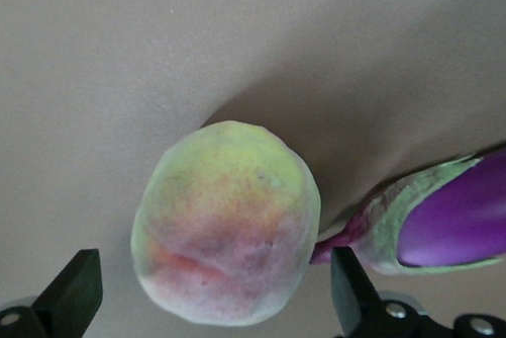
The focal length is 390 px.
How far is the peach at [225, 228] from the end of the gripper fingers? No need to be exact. About 4 cm.
